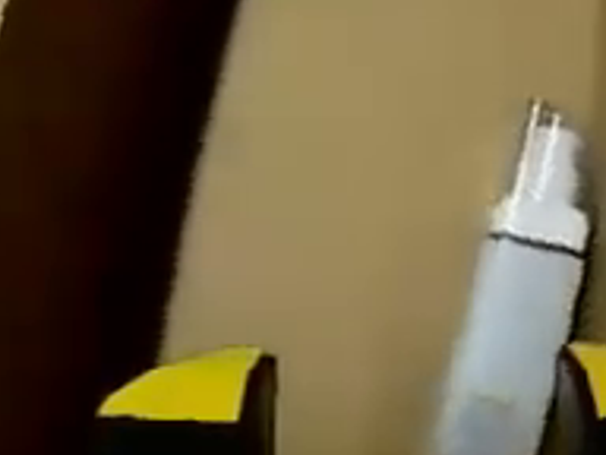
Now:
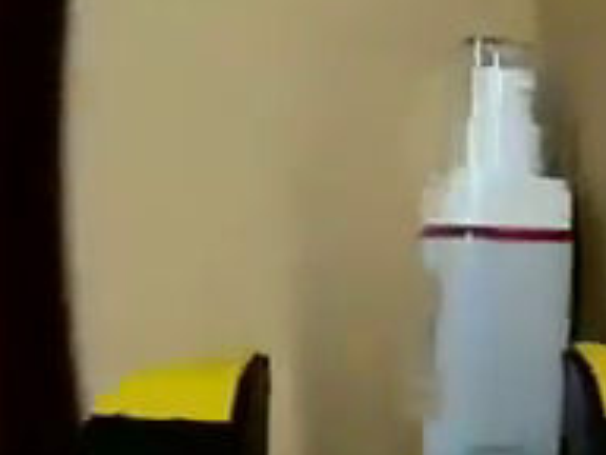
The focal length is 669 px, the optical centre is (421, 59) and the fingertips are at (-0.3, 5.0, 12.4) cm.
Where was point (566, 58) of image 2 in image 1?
[603, 129]
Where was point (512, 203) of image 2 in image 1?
[545, 224]
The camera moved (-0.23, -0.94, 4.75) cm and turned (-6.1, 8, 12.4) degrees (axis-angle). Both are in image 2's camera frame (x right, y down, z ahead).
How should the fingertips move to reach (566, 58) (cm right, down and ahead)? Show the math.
Same point in image 1: (603, 129)
Lens distortion: too large to triangulate
Depth by eye ≈ 15.0 cm
Right of the camera = (x − centre x) × depth / focal length = (566 − 421) × 15.0 / 669 = 3.3 cm
Down from the camera = (y − centre y) × depth / focal length = (58 − 59) × 15.0 / 669 = 0.0 cm
Offset = (right, down, depth) − fingertips = (3.3, 0.0, 15.0) − (-0.3, 5.0, 12.4) = (3.6, -5.0, 2.6) cm
Is that point where the fingertips would close? no
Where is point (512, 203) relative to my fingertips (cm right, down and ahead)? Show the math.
Same point in image 1: (545, 224)
Lens distortion: small
With the camera's turn undone = (545, 224) rotated by (6.1, -8, -12.4) degrees = (473, 129)
Shift in y = 129 − 203 = -74 px
Pixels from centre = 129 − 59 = 70 px
Depth = (focal length × move down − pixels from centre × move ahead) / shift = (669 × (-0.94) − 70 × 4.75) / (-74) = (-628.86 − 332.5) / (-74) = -961.36 / (-74) = 13.0 cm
Right of the camera = (x − centre x) × depth / focal length = (512 − 421) × 13.0 / 669 = 1.8 cm
Down from the camera = (y − centre y) × depth / focal length = (203 − 59) × 13.0 / 669 = 2.8 cm
Offset = (right, down, depth) − fingertips = (1.8, 2.8, 13.0) − (-0.3, 5.0, 12.4) = (2.1, -2.2, 0.6) cm
Is that point where the fingertips would close? no
